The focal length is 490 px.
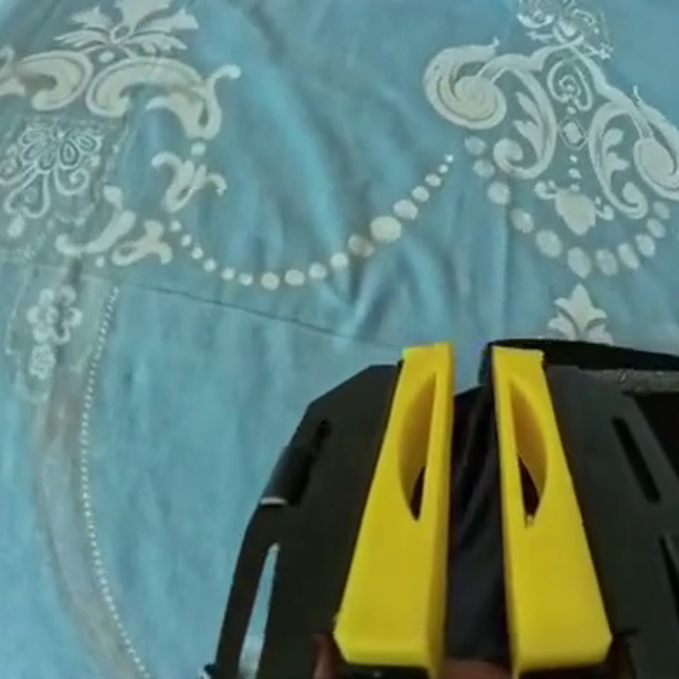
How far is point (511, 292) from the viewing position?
0.32m

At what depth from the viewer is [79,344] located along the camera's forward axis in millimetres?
303

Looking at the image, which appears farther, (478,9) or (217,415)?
(478,9)

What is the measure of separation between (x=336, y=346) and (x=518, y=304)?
0.416 ft

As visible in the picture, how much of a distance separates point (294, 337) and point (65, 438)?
0.520 feet

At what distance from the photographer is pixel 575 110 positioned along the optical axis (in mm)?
377

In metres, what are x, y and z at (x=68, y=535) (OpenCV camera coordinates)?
(-0.170, 0.111, 0.264)

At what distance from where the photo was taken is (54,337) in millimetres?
304

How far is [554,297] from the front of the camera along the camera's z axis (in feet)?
1.05

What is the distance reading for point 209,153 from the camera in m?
0.35

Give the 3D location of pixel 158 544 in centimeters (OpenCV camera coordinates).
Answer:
(-11.0, 11.4, 26.5)

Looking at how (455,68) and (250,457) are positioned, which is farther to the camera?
(455,68)

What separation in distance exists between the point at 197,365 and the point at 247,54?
26.8 centimetres

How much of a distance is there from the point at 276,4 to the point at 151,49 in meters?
0.12

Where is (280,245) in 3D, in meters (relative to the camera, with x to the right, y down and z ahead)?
(-0.040, -0.062, 0.327)

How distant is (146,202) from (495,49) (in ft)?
1.08

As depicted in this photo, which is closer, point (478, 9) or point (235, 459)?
point (235, 459)

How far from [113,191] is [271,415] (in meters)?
0.20

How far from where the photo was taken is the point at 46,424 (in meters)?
0.29

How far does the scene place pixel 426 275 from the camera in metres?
0.32

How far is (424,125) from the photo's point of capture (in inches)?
14.29
